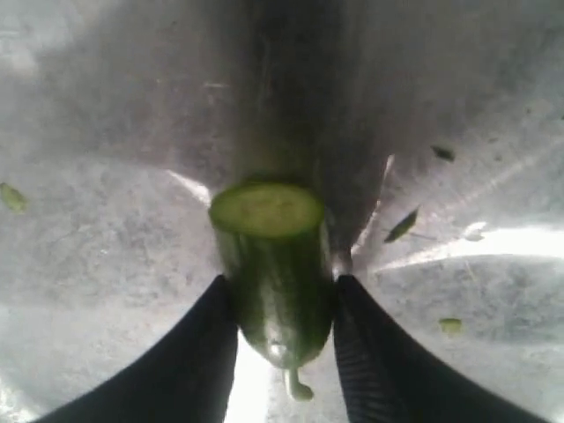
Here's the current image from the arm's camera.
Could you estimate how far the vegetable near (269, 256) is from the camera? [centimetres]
9.4 centimetres

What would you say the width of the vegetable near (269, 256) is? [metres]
0.023 metres

